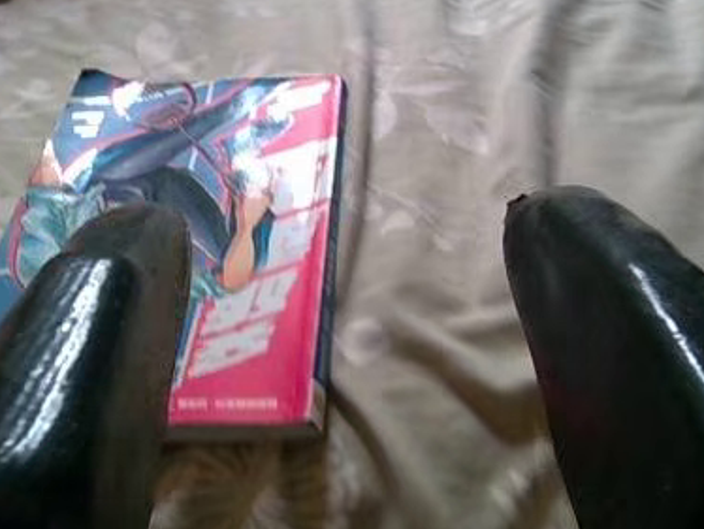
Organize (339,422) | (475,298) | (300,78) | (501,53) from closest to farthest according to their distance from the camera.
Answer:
(339,422)
(475,298)
(300,78)
(501,53)

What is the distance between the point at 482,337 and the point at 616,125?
0.164 metres

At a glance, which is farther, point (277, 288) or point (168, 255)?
point (277, 288)

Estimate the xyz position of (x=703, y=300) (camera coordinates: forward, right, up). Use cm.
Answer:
(7.0, 3.2, -0.3)

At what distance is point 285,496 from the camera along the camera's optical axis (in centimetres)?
28.7

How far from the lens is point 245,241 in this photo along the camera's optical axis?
0.340m

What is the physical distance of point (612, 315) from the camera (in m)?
0.073

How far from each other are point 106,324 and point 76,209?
31.4cm

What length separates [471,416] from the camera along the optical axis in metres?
0.303

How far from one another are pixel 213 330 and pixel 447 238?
0.117m

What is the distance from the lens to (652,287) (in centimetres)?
7.2

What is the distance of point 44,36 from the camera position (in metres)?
0.477

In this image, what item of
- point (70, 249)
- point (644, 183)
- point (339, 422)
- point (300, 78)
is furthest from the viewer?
point (300, 78)

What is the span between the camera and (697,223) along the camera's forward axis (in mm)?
360

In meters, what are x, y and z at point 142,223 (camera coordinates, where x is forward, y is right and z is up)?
(0.087, -0.024, 0.005)

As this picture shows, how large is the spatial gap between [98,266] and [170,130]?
0.340m

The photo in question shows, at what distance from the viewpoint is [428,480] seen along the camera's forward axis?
0.958 ft

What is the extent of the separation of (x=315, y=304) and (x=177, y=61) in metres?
0.223

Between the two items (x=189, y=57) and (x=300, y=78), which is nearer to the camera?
(x=300, y=78)

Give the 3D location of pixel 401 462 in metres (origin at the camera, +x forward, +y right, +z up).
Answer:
(0.294, 0.019, -0.075)

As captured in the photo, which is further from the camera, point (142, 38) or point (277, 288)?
point (142, 38)

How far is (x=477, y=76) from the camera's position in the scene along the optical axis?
437 mm

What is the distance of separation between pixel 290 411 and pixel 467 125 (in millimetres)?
202
